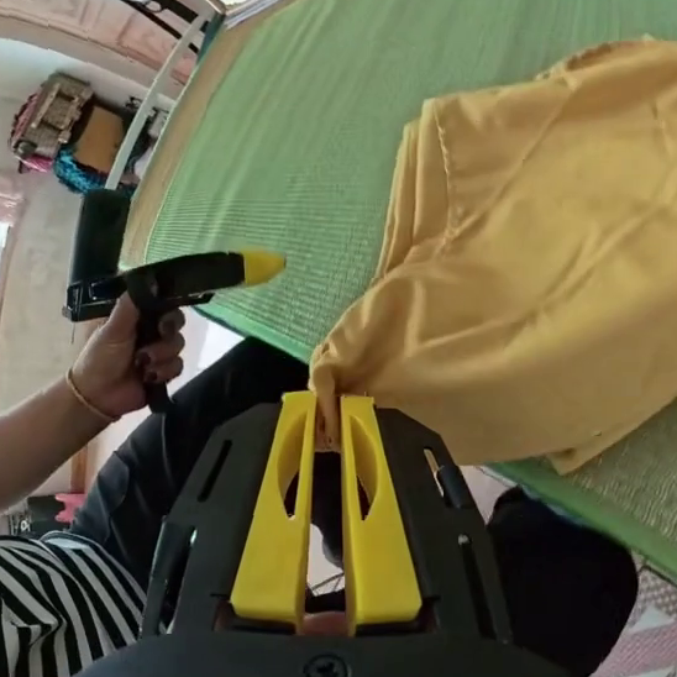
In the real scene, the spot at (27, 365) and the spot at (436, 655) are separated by 317.7 cm, point to point.
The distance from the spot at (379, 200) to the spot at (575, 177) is 16.2 cm.
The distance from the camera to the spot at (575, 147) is 19.5 cm.
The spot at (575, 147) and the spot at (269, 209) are 31.8 cm apart.
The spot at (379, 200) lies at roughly 30.2 cm from the camera.
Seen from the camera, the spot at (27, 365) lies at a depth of 206.8 cm.
